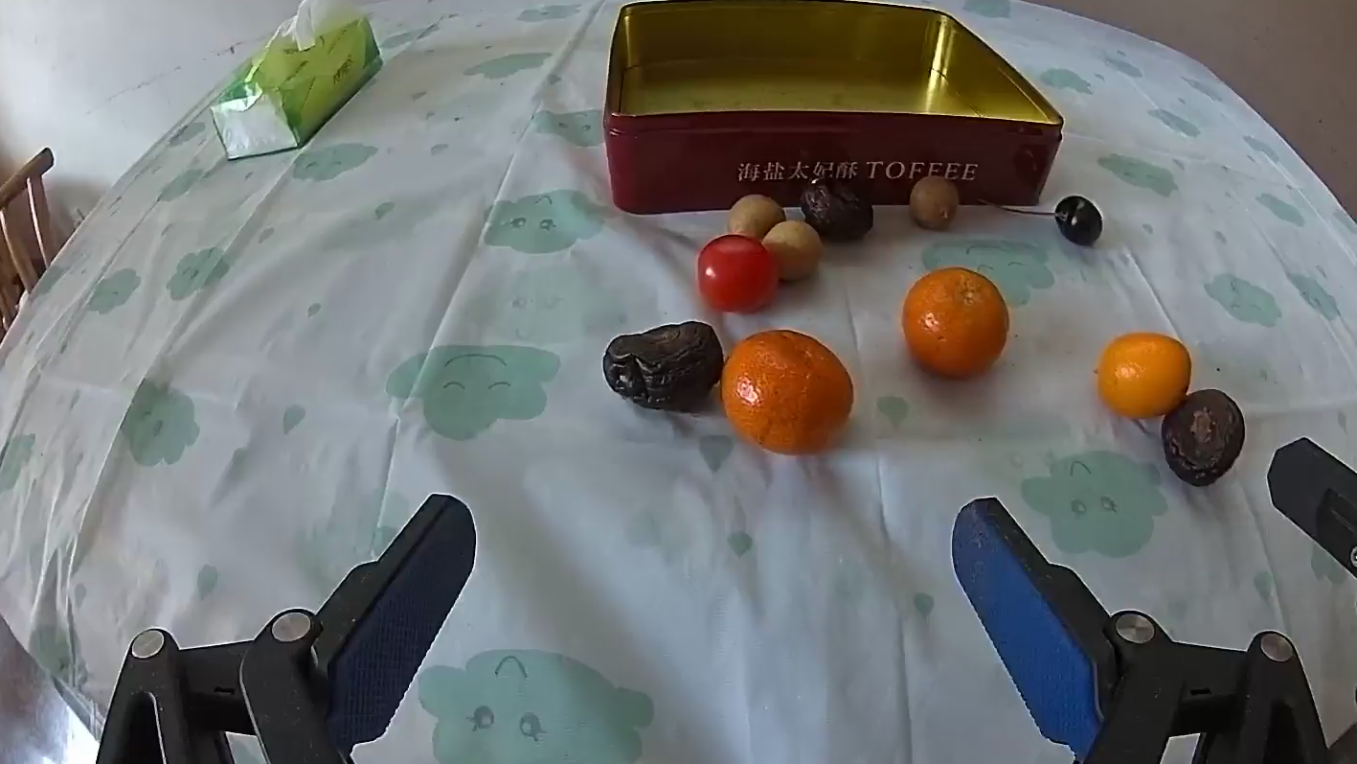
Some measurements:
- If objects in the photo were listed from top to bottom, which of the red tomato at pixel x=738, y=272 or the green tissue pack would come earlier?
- the green tissue pack
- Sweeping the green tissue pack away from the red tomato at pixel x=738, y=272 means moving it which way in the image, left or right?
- left
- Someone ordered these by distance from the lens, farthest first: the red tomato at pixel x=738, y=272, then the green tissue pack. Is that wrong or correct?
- wrong
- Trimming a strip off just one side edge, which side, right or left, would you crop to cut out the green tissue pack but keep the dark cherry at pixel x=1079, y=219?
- left
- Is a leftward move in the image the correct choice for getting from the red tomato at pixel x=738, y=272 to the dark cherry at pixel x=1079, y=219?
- no
